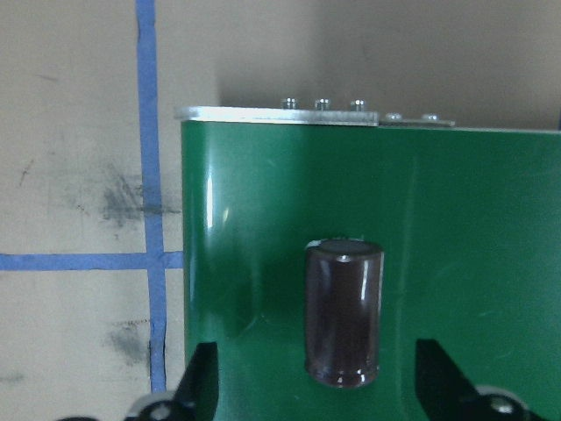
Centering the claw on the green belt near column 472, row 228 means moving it 7.1 cm to the right and 4.8 cm up.
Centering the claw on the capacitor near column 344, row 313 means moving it 1.2 cm to the right and 1.6 cm up.
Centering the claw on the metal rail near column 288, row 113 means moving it 1.0 cm to the left and 9.6 cm up.
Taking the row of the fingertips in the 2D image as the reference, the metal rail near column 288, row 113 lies above it.
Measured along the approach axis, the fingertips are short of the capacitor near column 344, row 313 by 0.6 cm.
